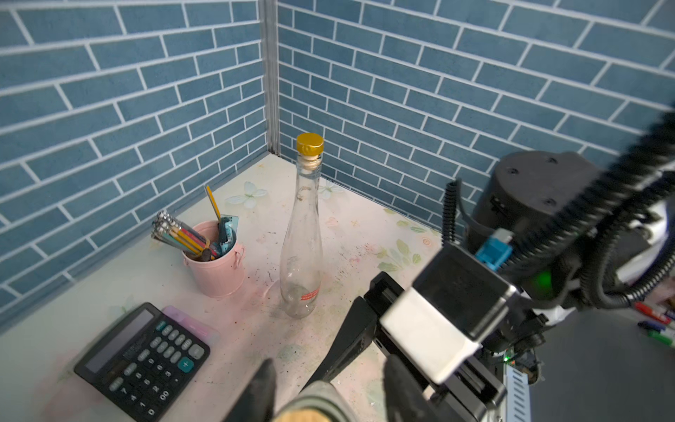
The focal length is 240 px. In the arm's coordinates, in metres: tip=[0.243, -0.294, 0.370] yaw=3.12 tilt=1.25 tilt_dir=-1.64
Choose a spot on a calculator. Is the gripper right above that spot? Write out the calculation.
Calculator: pixel (142, 358)
Going straight down, the gripper lands: below the image
Offset right in the image ≈ -0.256 m
Offset up in the image ≈ 0.094 m
Image right, in the arm's axes = (cos(yaw), sin(yaw)) = (cos(3.12), sin(3.12)) = (-1.000, 0.022)
Image up, in the arm's axes = (-sin(yaw), cos(yaw)) = (-0.022, -1.000)
Move = offset right × image right + offset up × image up = -0.256 × (-1.000, 0.022) + 0.094 × (-0.022, -1.000) = (0.254, -0.100) m
New position = tip + move = (0.243, -0.294) + (0.254, -0.100) = (0.497, -0.394) m
Length of the move = √(0.254² + (-0.100)²) = 0.273 m
Lined up (within 0.02 m)? 0.273 ≥ 0.02, so no
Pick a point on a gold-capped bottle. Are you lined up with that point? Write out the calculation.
Gold-capped bottle: pixel (301, 256)
Going straight down, the gripper lands: below the image
Offset right in the image ≈ -0.017 m
Offset up in the image ≈ 0.190 m
Image right, in the arm's axes = (cos(yaw), sin(yaw)) = (cos(3.12), sin(3.12)) = (-1.000, 0.022)
Image up, in the arm's axes = (-sin(yaw), cos(yaw)) = (-0.022, -1.000)
Move = offset right × image right + offset up × image up = -0.017 × (-1.000, 0.022) + 0.190 × (-0.022, -1.000) = (0.013, -0.190) m
New position = tip + move = (0.243, -0.294) + (0.013, -0.190) = (0.256, -0.484) m
Length of the move = √(0.013² + (-0.190)²) = 0.190 m
Lined up (within 0.02 m)? 0.190 ≥ 0.02, so no
